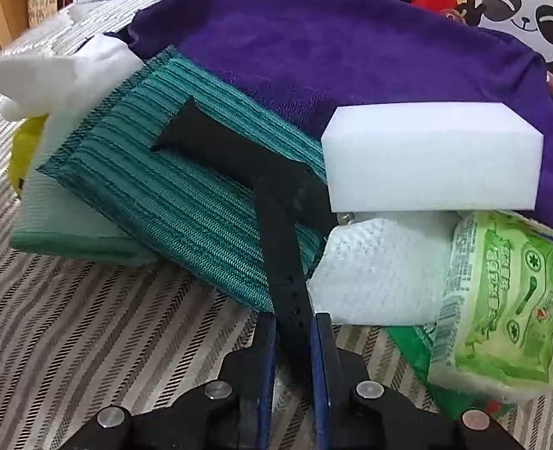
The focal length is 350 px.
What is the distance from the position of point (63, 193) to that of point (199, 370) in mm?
92

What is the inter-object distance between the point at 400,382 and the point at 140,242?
11.7 cm

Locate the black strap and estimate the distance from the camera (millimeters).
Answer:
(279, 239), 123 millimeters

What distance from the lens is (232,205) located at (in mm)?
128

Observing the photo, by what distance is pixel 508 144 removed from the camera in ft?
0.32

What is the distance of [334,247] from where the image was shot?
12.6 centimetres

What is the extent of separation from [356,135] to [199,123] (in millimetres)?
62

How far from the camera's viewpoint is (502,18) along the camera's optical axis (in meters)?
0.24

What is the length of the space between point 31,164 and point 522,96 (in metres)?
0.35

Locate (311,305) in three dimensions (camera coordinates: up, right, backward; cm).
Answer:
(-2.9, 1.2, -12.0)

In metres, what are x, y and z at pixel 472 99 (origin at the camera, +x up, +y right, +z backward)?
(0.101, 0.154, -0.228)

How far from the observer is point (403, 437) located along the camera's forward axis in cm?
5.8

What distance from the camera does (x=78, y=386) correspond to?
0.368 ft

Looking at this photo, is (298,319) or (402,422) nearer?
(402,422)

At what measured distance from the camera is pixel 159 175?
120 mm

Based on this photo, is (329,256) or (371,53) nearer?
(329,256)

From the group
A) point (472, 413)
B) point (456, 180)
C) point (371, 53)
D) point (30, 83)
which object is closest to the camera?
point (472, 413)

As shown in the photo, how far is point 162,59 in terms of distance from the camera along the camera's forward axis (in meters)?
0.15
